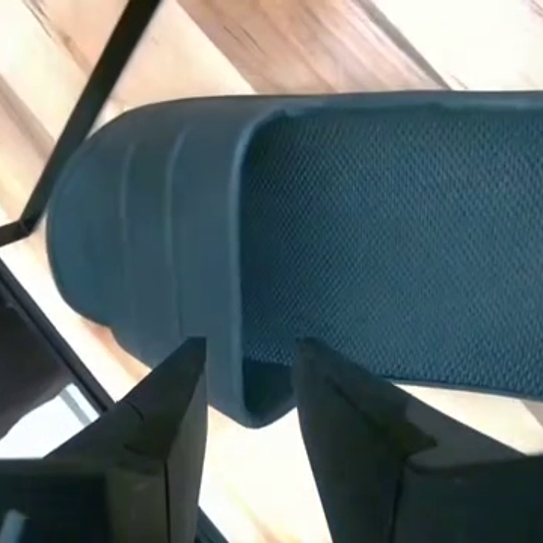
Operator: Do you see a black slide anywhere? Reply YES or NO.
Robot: YES
